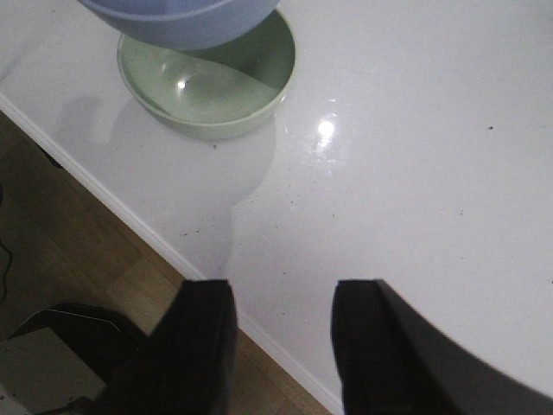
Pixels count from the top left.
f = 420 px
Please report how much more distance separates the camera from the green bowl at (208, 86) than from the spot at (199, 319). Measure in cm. 27.9
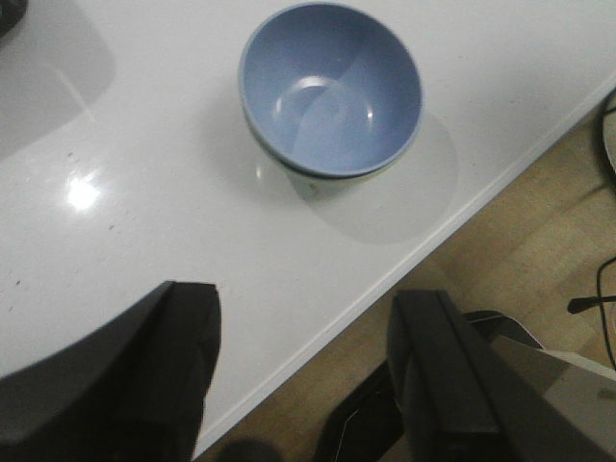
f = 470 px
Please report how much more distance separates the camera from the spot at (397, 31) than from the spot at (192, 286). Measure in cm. 31.9
